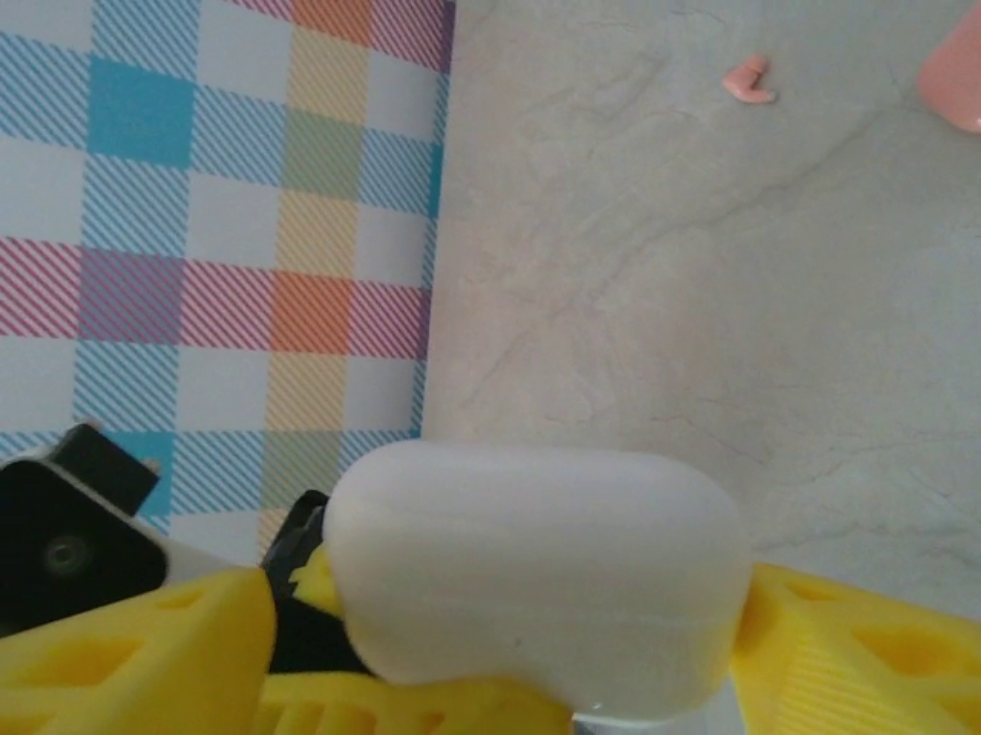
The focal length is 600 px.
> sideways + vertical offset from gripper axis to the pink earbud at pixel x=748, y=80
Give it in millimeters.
right 144 mm, then up 70 mm
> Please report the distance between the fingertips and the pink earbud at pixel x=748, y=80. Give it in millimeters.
around 340 mm
